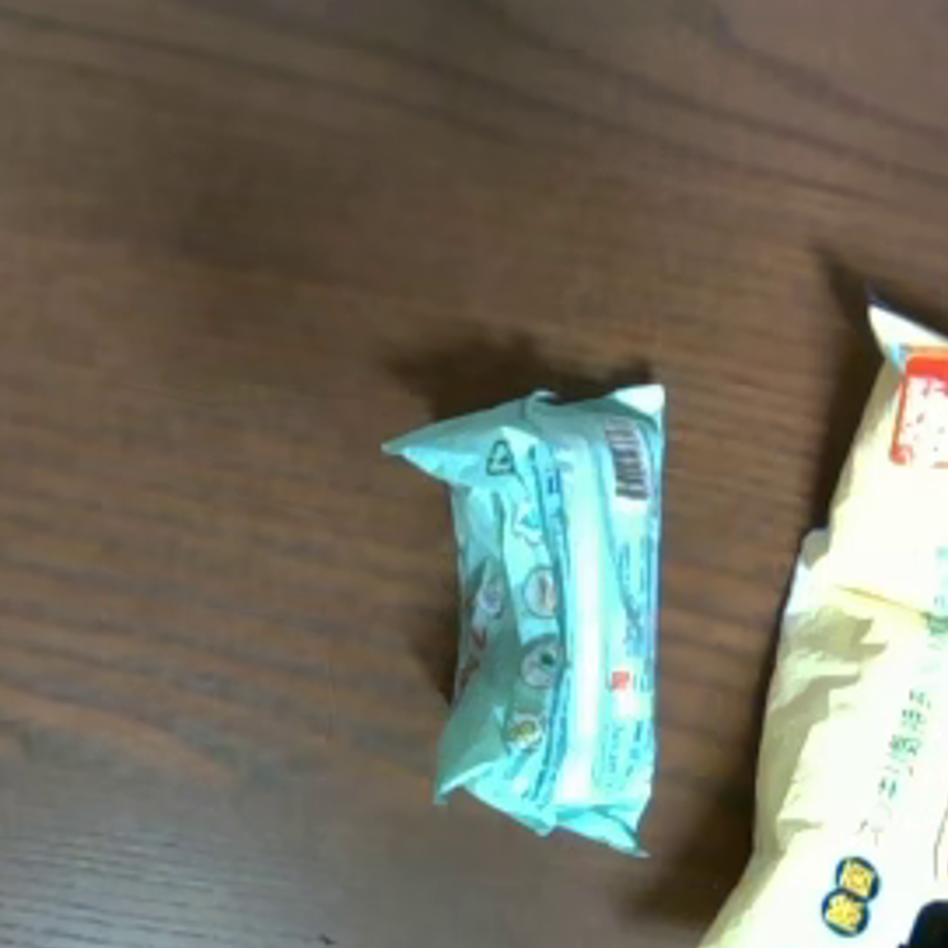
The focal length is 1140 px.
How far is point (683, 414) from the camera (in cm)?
32.7
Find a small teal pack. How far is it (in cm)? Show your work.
Position in the image: (547, 463)
Edge pixels: (524, 400), (524, 820)
Size in pixels = 820 − 400 = 420 px
Physical size ≈ 10.6 cm
Depth = focal length × physical size ÷ size in pixels = 1140 × 10.6 ÷ 420 = 28.8 cm
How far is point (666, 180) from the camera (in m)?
0.33
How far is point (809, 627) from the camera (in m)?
0.31
